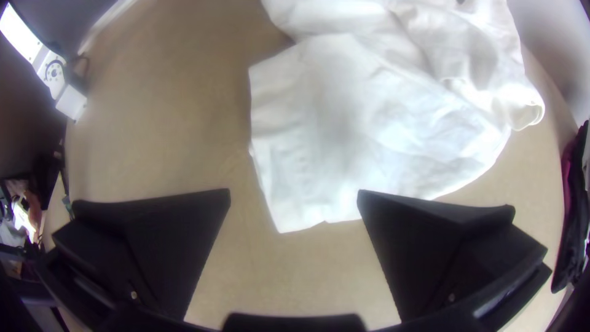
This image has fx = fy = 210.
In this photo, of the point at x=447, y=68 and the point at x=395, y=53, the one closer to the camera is the point at x=447, y=68.
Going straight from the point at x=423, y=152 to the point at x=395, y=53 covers 10 cm.
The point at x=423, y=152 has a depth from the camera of 15 cm.
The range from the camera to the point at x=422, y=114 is 16 cm.
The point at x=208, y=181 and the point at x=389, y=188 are 14 cm apart.
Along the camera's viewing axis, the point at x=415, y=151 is 15 cm out.
